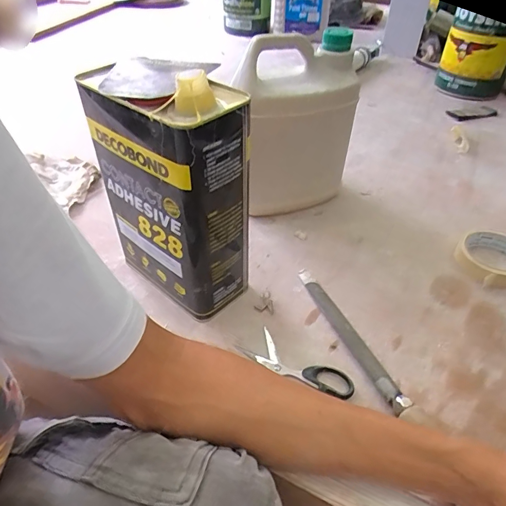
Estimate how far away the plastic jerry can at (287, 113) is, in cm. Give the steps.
Endpoints: (295, 33), (295, 211)
Actual size ≈ 26.8 cm
Size in pixels = 211 − 33 = 178 px
Focal length ≈ 410 px
Distance from the camera = focal length × actual size / size in pixels = 410 × 26.8 / 178 = 61.7 cm
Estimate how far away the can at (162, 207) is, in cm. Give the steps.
Endpoints: (209, 81), (209, 317)
Actual size ≈ 26.4 cm
Size in pixels = 317 − 81 = 236 px
Distance from the camera = focal length × actual size / size in pixels = 410 × 26.4 / 236 = 45.9 cm
